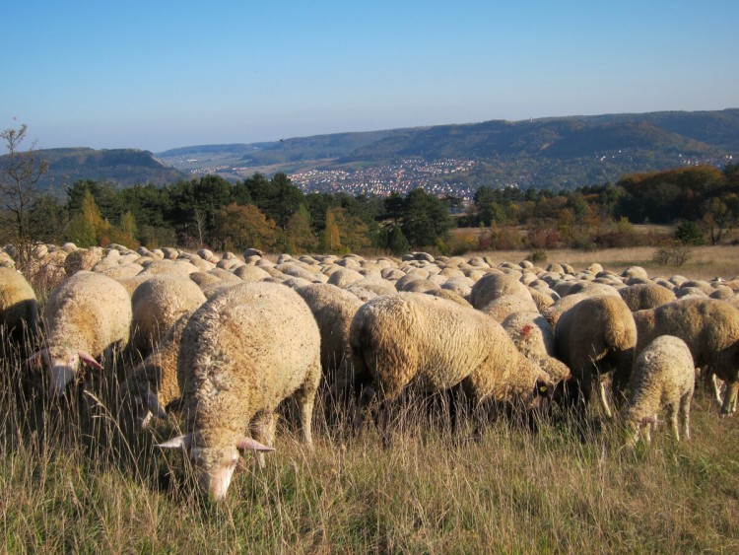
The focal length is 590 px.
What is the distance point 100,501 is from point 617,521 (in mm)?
3637

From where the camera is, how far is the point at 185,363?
15.6 feet

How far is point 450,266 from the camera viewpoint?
25.1 m

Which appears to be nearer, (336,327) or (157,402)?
(157,402)

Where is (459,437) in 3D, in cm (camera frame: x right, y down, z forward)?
(90, 160, 593)

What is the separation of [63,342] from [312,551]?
4.16m

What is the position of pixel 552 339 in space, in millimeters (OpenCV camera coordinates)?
(2617, 889, 8477)

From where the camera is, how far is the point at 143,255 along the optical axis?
2261 centimetres

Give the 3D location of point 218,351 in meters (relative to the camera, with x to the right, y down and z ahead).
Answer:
(-1.20, 0.59, 4.70)

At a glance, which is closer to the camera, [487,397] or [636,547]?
[636,547]

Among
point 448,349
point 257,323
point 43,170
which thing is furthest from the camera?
point 43,170

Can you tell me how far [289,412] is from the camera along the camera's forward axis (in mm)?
6008

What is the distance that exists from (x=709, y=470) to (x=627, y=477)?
3.27 feet

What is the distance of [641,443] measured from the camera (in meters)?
5.95

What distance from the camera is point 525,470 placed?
4.81 m

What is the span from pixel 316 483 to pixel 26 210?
1448 cm

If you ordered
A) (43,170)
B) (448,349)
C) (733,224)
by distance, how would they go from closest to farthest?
(448,349) < (43,170) < (733,224)

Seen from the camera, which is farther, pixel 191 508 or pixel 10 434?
pixel 10 434

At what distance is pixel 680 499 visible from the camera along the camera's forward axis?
186 inches

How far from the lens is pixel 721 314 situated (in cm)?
834

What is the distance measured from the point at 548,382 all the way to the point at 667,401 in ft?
4.31

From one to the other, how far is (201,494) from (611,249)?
52974 millimetres

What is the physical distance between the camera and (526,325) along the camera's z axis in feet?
26.6
